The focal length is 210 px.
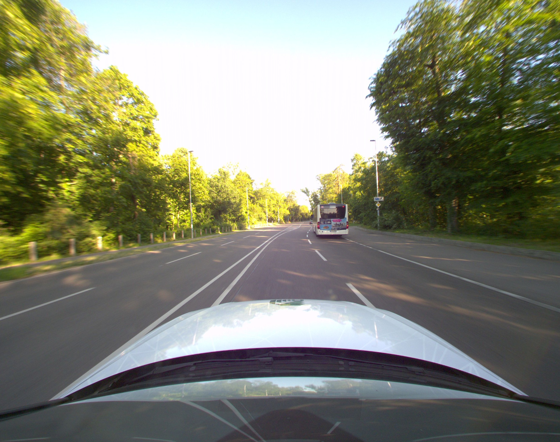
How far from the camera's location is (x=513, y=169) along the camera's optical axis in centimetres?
1104

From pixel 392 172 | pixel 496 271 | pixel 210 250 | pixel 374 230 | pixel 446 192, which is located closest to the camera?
pixel 496 271

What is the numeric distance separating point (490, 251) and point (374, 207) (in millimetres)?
17544

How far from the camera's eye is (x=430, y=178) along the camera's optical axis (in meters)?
14.8

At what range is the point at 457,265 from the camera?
6.92 metres

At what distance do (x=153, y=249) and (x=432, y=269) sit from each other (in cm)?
1414

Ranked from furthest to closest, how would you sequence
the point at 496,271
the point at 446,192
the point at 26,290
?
1. the point at 446,192
2. the point at 496,271
3. the point at 26,290

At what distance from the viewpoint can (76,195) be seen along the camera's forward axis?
56.7 feet

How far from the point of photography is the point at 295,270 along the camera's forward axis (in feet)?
21.1

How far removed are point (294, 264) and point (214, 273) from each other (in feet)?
8.93

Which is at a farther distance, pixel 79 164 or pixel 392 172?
pixel 392 172

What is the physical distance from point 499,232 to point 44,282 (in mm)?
20051

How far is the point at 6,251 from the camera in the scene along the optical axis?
32.3 feet

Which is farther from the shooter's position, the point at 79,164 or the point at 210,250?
the point at 79,164

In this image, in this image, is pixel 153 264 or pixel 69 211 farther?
pixel 69 211

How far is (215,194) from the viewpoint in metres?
38.3

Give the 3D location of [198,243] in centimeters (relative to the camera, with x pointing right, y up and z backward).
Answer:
(-641, -177, -1566)

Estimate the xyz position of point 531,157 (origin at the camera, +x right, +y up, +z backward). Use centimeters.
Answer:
(1088, 271, -919)

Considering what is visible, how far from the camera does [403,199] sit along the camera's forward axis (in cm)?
2117

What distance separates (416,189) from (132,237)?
2319cm

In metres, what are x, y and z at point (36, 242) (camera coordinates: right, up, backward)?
(-12.14, -1.10, -10.28)

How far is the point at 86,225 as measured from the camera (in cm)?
1321

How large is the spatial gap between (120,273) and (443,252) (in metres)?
12.9
